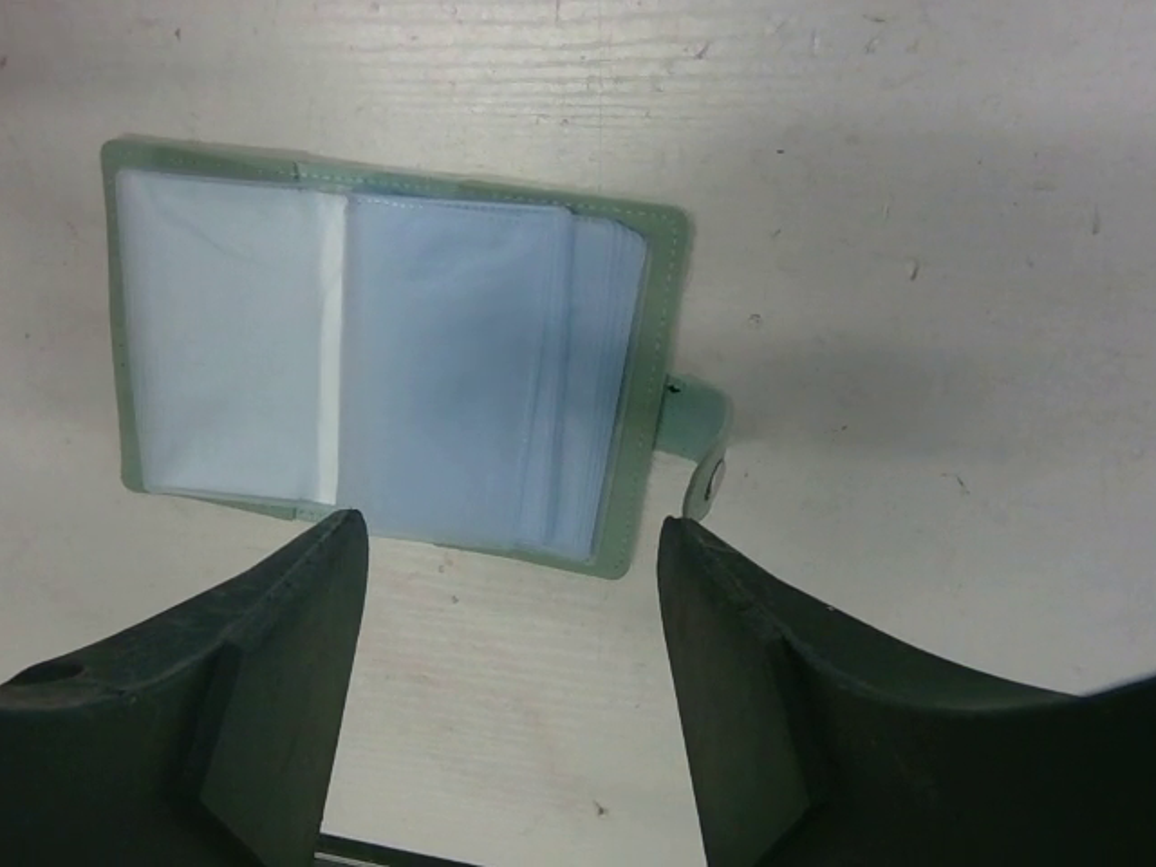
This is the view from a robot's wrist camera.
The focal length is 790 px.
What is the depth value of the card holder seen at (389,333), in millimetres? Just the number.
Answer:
218
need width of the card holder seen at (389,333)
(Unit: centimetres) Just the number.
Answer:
10.6
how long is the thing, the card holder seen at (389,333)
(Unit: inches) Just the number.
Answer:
7.1
